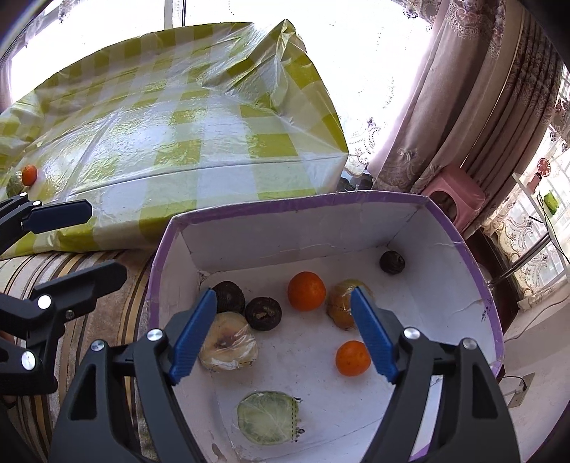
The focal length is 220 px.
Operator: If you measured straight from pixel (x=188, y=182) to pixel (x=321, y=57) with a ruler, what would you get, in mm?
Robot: 759 mm
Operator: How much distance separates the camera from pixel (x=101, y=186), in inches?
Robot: 7.2 in
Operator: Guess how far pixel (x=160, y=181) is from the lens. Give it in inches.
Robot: 7.7 in
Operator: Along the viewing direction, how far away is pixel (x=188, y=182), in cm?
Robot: 19.9 cm
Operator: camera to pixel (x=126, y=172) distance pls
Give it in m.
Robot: 0.199 m
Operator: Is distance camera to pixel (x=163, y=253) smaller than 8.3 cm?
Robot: No
